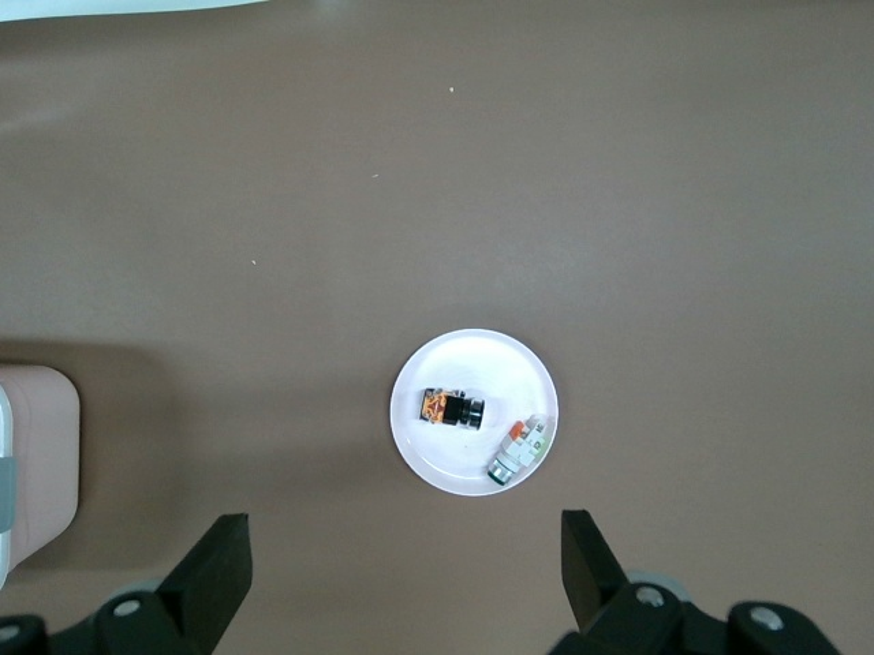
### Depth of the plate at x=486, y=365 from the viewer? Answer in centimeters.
Close to 59.0 cm.

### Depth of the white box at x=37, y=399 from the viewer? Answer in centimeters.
Close to 51.4 cm.

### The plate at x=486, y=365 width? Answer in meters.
0.184 m, roughly.

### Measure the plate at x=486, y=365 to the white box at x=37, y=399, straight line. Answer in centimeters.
The distance is about 45.5 cm.

